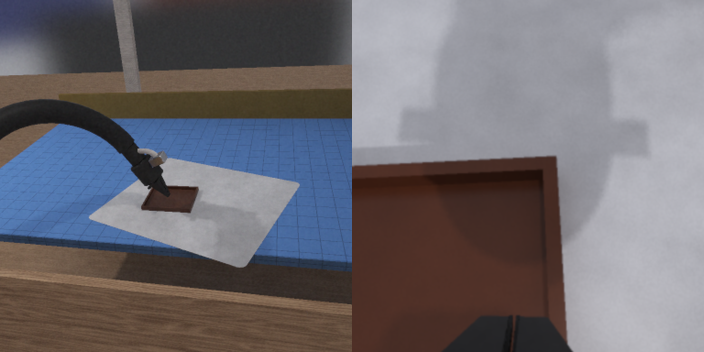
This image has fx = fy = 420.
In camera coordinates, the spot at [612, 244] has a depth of 151 mm.
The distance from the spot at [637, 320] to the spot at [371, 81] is 147 mm.
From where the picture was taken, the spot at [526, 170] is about 152 mm away.
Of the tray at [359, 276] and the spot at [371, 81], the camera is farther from the spot at [371, 81].
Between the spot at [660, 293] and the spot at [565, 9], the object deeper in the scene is the spot at [565, 9].
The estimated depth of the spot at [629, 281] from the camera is 145 mm.
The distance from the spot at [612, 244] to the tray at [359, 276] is 90 mm.
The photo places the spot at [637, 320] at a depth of 139 mm.
